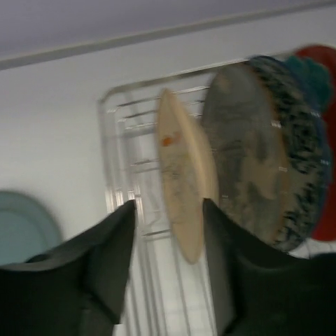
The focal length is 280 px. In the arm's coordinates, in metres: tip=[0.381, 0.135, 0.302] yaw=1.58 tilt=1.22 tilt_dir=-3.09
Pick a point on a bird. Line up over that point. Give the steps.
Bird: at (187, 189)
Going straight down, the gripper lands at: (192, 238)
Gap right in the picture ≈ -0.004 m
Gap up in the picture ≈ 0.056 m
Picture right, in the arm's axes = (cos(yaw), sin(yaw)) = (cos(1.58), sin(1.58)) = (-0.009, 1.000)
Picture up, in the arm's axes = (-sin(yaw), cos(yaw)) = (-1.000, -0.009)
Move = gap right * picture right + gap up * picture up = -0.004 * (-0.009, 1.000) + 0.056 * (-1.000, -0.009) = (-0.056, -0.005) m
New position = tip + move = (0.381, 0.135) + (-0.056, -0.005) = (0.325, 0.130) m
Length of the move = sqrt((-0.056)^2 + (-0.005)^2) = 0.056 m
Lined up already (within 0.02 m)? 0.056 >= 0.02, so no
